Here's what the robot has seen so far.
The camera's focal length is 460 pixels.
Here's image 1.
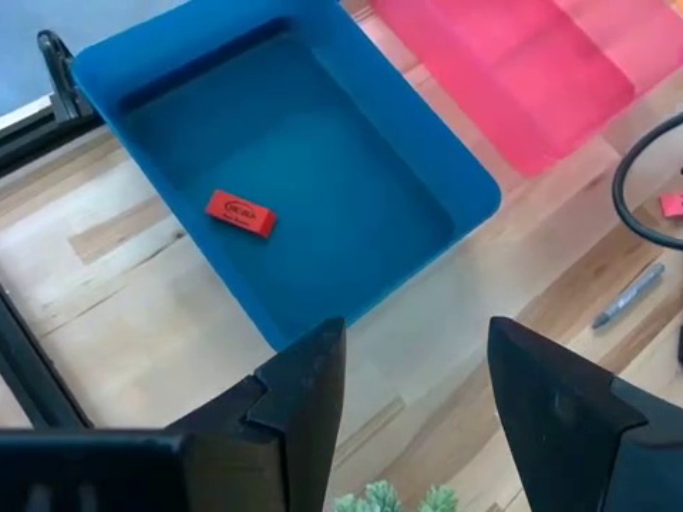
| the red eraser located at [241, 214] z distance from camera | 354 mm. |
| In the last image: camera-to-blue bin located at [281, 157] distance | 380 mm. |
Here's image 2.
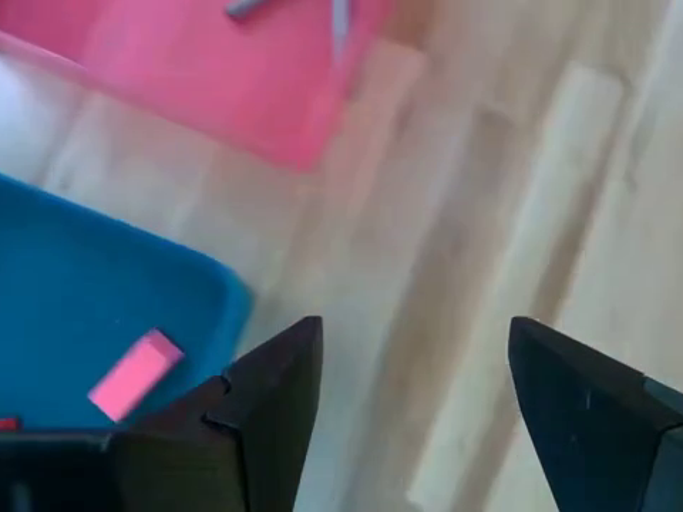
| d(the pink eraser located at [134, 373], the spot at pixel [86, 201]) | 107 mm. |
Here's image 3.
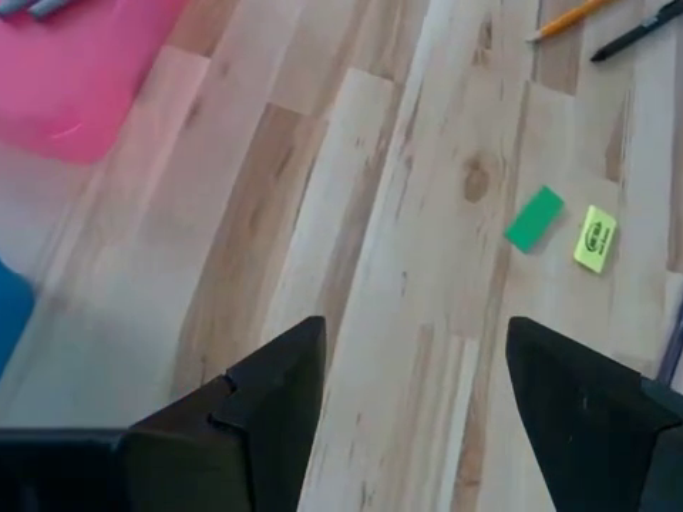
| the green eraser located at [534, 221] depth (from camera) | 314 mm. |
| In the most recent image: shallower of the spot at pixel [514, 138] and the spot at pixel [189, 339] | The spot at pixel [189, 339]. |
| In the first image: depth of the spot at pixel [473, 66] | 361 mm. |
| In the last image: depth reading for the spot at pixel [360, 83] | 330 mm. |
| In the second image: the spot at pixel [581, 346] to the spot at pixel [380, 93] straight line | 231 mm. |
